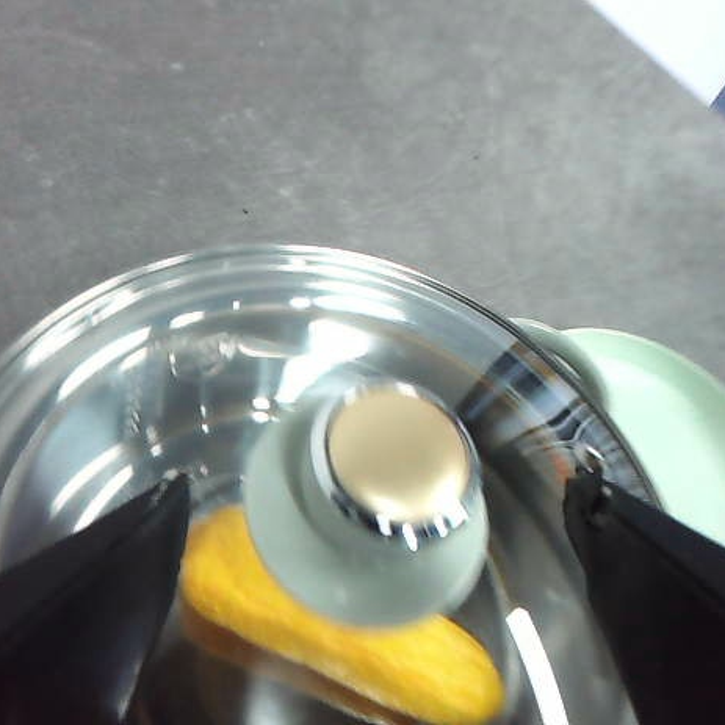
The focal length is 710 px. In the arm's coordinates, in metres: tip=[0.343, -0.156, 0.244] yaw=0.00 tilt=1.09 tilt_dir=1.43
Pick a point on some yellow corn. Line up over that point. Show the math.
Yellow corn: at (339, 639)
Going straight down, the gripper lands at: (315, 618)
Error right in the image ≈ 0.023 m
Error up in the image ≈ 0.025 m (measured in the arm's xy plane; from this camera angle, the point appears below the landing spot)
Image right, in the arm's axes = (cos(yaw), sin(yaw)) = (cos(0.00), sin(0.00)) = (1.000, 0.000)
Image up, in the arm's axes = (-sin(yaw), cos(yaw)) = (0.000, 1.000)
Move = error right · image right + error up · image up = 0.023 · (1.000, 0.000) + 0.025 · (0.000, 1.000) = (0.023, 0.025) m
Goal = tip + move = (0.343, -0.156) + (0.023, 0.025) = (0.366, -0.131) m
Distance to move = √(0.023² + 0.025²) = 0.034 m
Lined up to begin with (within 0.02 m)? 0.034 ≥ 0.02, so no
